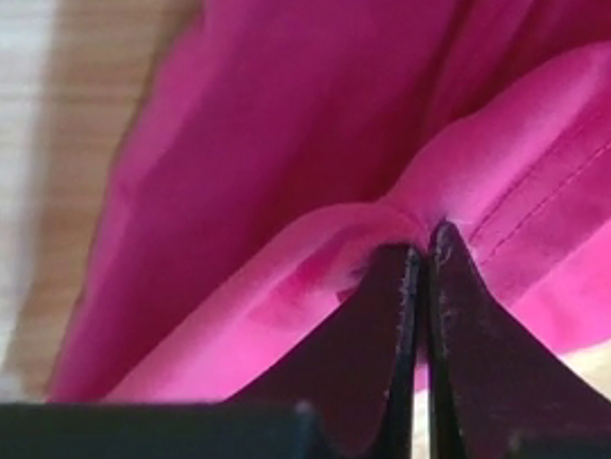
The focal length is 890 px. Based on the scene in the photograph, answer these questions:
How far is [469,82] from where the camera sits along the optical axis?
20.9 centimetres

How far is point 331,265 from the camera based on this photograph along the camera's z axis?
15.8cm

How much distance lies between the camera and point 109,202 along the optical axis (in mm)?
204

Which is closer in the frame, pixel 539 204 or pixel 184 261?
pixel 539 204

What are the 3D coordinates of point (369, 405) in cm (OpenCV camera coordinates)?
(0.6, 1.5, 7.7)

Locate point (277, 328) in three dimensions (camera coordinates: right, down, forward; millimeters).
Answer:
(-5, 18, 166)

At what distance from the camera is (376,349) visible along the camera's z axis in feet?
0.300

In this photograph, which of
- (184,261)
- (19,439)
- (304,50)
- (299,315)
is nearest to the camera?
(19,439)

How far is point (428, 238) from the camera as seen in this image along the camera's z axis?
0.446 feet

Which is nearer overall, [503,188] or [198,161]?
[503,188]

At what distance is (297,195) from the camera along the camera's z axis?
0.717ft

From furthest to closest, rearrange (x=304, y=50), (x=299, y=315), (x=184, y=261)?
(x=184, y=261) → (x=304, y=50) → (x=299, y=315)

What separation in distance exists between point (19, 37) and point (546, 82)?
0.344 ft

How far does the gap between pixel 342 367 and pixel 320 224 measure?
0.073 metres

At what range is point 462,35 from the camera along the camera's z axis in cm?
20.2

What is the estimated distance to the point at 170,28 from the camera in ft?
0.595

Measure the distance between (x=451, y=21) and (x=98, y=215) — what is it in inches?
3.66

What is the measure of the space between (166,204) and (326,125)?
4.0 cm

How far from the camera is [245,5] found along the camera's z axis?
175 mm

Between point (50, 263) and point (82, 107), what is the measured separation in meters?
0.046

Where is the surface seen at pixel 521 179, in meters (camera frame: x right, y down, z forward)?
(0.045, -0.010, 0.182)

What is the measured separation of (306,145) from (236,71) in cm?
3.1

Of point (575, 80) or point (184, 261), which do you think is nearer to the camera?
point (575, 80)
